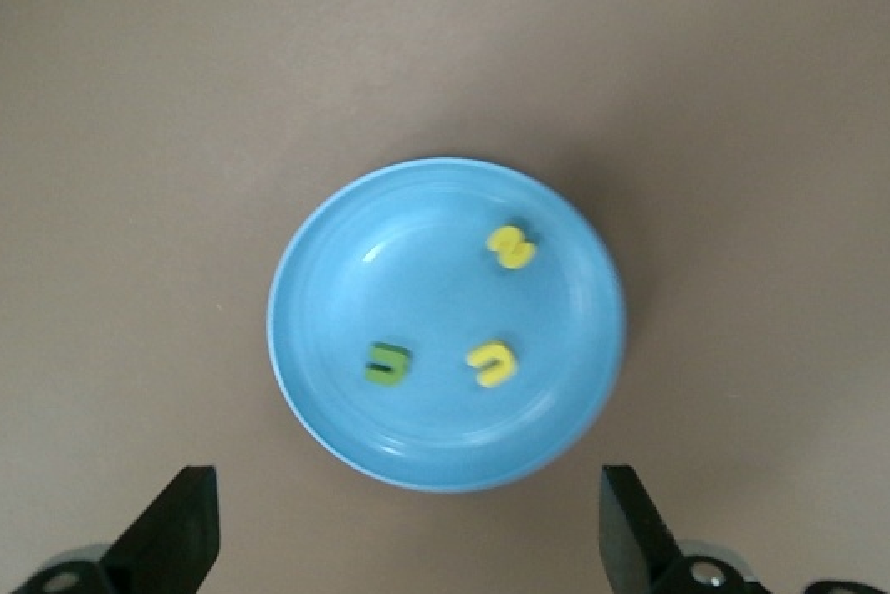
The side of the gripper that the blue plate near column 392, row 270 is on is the left.
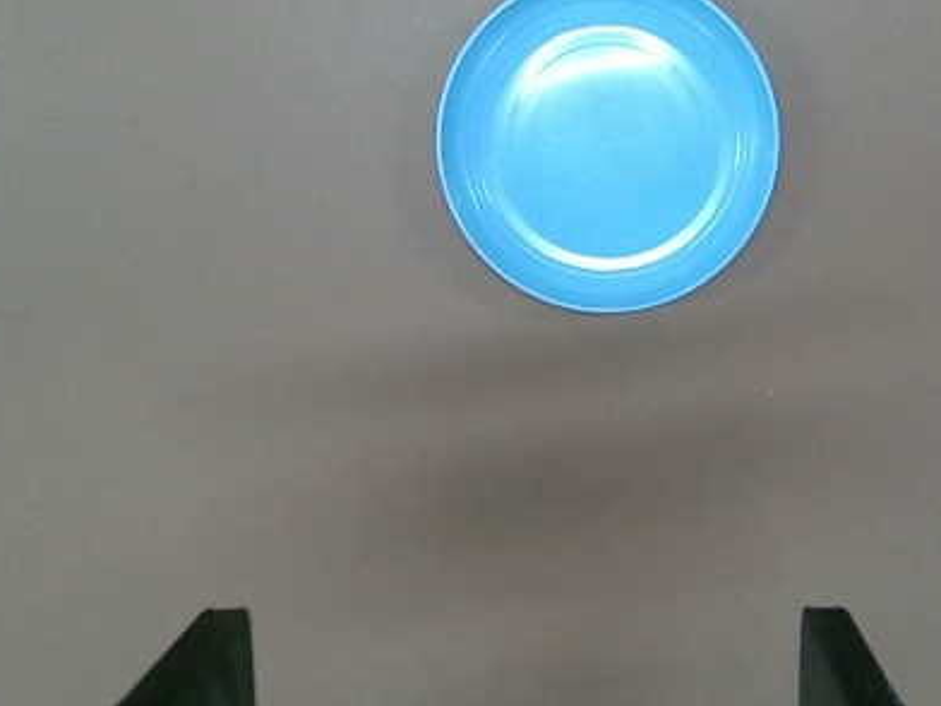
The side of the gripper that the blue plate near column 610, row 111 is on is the right.
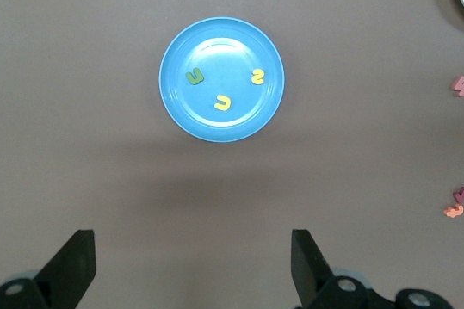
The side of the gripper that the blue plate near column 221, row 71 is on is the right.
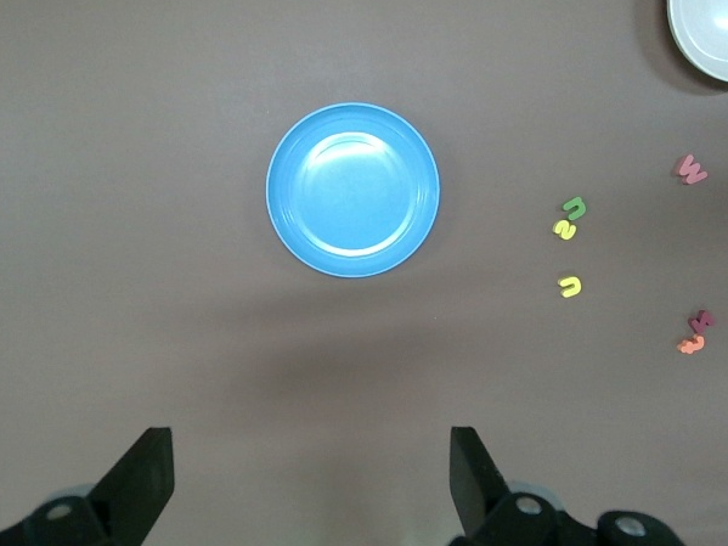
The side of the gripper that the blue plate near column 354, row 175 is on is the right.
